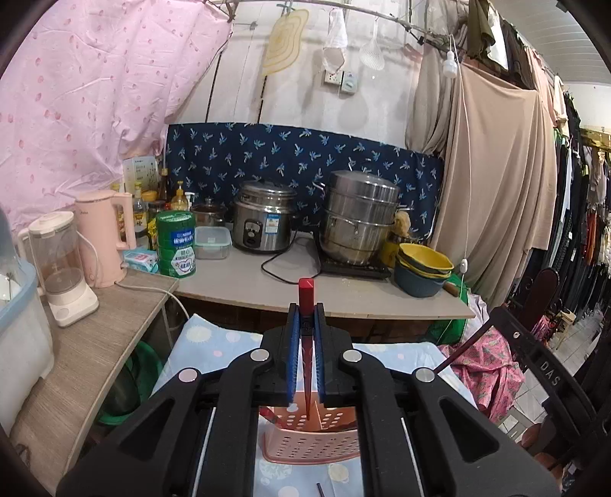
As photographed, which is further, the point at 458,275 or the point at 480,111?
the point at 458,275

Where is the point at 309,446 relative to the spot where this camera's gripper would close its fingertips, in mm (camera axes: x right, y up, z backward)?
(5, -221, -93)

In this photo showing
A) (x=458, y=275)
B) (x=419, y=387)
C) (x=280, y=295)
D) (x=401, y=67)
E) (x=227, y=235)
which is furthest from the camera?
(x=458, y=275)

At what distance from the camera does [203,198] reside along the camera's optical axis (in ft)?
3.607

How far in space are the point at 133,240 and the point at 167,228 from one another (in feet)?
0.352

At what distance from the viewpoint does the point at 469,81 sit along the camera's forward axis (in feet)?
2.522

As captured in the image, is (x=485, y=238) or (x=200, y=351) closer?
(x=200, y=351)

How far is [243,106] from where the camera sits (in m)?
1.022

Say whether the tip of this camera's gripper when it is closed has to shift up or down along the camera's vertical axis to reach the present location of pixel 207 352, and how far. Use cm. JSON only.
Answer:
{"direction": "down", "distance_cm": 18.9}

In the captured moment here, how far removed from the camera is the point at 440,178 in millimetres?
1061

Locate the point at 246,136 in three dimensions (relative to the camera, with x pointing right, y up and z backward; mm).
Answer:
(-280, 522, -990)

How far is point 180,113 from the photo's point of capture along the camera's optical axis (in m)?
0.982

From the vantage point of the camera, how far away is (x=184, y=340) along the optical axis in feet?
1.478

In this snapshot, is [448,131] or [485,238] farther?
[485,238]

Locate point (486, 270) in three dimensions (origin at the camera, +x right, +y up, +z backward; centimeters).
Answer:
(108.0, -13.1, -109.8)

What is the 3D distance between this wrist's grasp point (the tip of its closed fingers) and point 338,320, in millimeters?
673

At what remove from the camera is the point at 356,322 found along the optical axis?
81.8 centimetres

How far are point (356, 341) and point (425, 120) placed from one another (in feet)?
3.765

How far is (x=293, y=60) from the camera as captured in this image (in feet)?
2.383

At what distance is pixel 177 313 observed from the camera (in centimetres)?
71.1

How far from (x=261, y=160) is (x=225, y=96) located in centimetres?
43.3

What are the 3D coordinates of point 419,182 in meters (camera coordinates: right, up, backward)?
(0.572, 0.332, -1.052)

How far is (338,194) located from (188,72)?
941 mm

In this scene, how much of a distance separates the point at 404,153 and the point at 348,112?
1.194 ft

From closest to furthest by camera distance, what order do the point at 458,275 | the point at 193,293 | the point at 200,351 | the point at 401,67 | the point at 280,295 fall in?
the point at 200,351, the point at 193,293, the point at 280,295, the point at 401,67, the point at 458,275

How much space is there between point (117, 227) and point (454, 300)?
119.6 centimetres

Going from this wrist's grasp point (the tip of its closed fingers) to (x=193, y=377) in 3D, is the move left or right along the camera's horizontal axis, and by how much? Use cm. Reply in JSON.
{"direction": "left", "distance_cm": 3.8}
